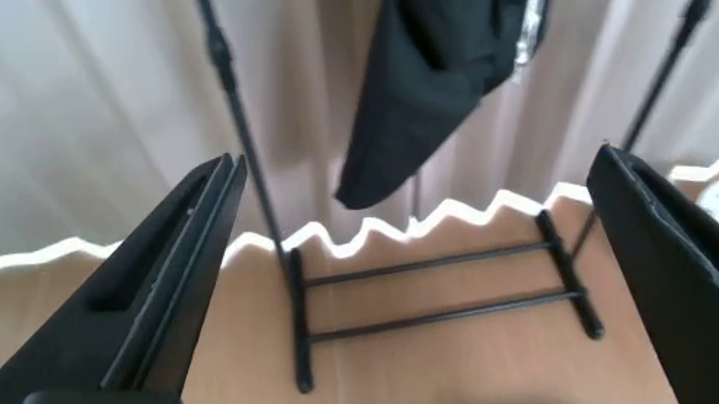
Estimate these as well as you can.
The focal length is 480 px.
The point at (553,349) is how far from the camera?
124.7 cm.

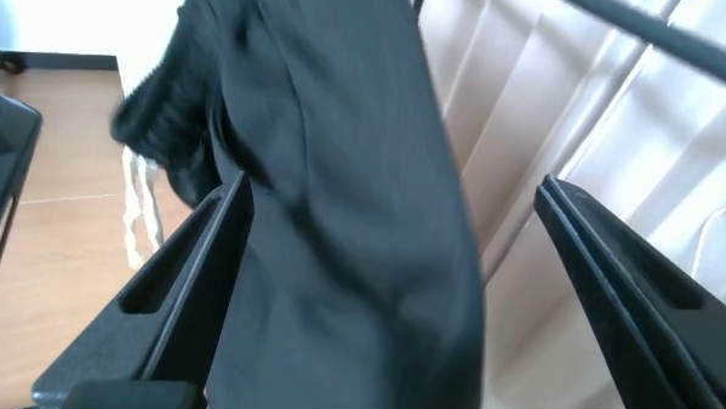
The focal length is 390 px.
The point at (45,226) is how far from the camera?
124.6 cm.

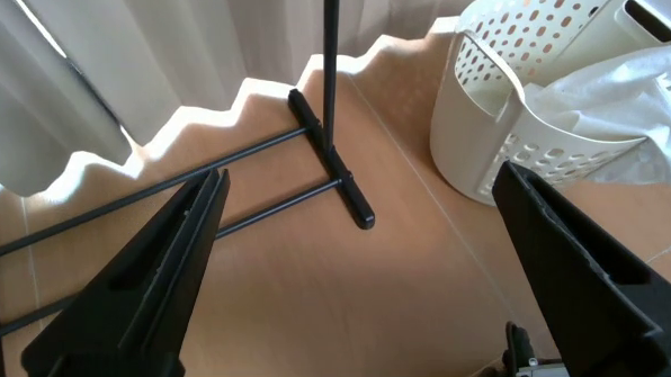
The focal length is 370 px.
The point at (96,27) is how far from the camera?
64.2 cm.

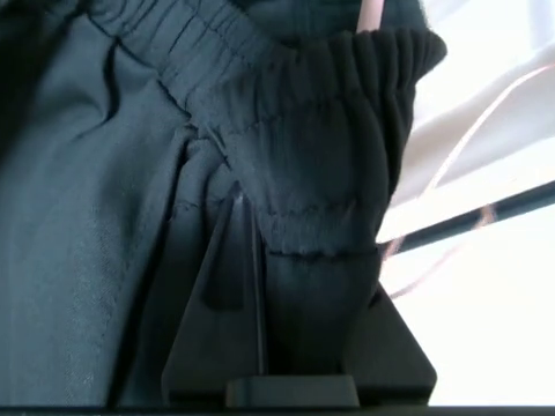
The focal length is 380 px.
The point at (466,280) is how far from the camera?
74.0 cm.

